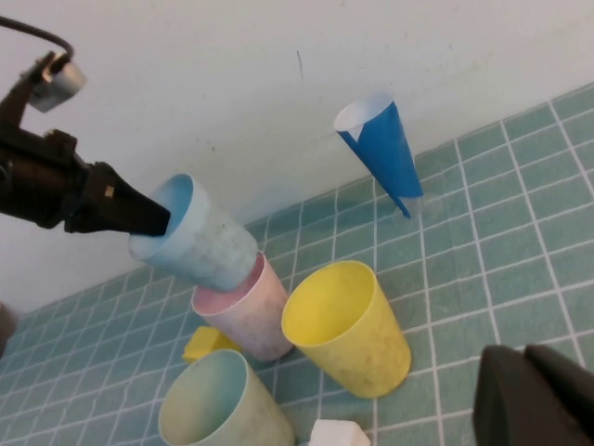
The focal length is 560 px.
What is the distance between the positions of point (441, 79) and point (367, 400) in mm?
359

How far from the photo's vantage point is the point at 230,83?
0.65m

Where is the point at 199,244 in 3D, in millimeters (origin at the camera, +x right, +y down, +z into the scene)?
(-71, 11, 438)

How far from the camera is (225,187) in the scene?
742 millimetres

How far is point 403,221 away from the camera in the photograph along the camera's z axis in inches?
23.06

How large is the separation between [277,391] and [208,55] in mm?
373

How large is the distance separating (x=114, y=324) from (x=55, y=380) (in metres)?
0.10

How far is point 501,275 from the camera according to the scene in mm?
466

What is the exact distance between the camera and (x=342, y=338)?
382 mm

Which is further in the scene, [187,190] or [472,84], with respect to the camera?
[472,84]

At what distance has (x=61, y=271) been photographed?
87.8 centimetres

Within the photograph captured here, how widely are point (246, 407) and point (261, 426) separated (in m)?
0.02

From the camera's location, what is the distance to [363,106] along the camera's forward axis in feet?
1.77

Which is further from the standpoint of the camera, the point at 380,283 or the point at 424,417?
the point at 380,283

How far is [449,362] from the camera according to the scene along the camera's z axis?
1.411 ft

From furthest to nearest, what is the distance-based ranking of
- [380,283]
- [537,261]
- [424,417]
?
1. [380,283]
2. [537,261]
3. [424,417]

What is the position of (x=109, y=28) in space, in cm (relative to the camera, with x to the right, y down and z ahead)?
(-19.9, -22.4, 62.4)

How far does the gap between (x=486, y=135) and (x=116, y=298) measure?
534 millimetres

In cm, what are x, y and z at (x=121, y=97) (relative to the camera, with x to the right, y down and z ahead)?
(-20.2, -16.1, 67.5)

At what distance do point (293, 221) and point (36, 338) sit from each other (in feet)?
1.43

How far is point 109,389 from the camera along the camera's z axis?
2.115 feet

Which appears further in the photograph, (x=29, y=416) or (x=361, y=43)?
(x=29, y=416)

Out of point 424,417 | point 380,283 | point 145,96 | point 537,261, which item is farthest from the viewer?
point 145,96
